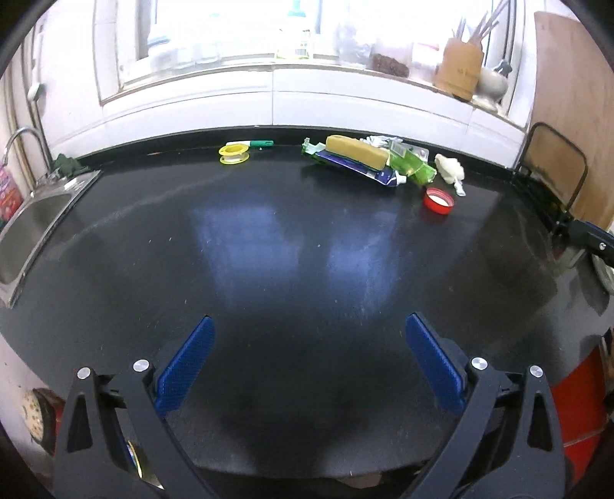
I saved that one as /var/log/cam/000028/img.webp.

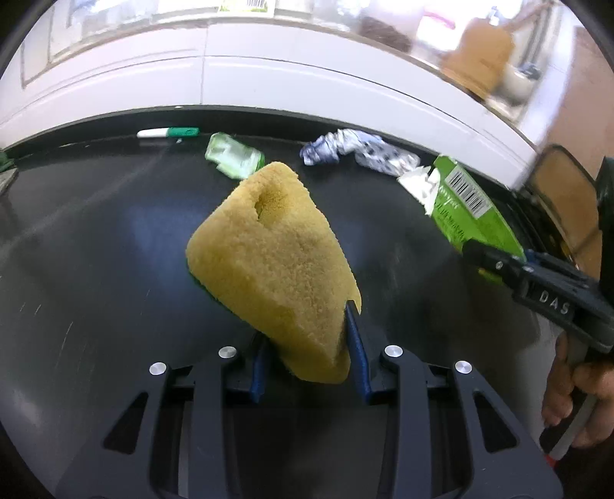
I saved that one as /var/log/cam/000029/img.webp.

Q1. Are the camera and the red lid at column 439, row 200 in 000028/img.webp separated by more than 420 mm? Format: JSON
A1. {"estimate": false}

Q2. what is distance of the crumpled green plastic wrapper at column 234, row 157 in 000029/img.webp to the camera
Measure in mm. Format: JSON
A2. {"estimate_mm": 225}

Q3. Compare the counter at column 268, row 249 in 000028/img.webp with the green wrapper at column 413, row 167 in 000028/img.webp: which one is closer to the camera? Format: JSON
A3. {"estimate": "counter"}

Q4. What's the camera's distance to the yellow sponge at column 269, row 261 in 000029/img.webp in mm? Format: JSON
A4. {"estimate_mm": 82}

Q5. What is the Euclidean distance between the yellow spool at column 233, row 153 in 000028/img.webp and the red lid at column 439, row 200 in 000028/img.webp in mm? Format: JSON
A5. {"estimate_mm": 357}

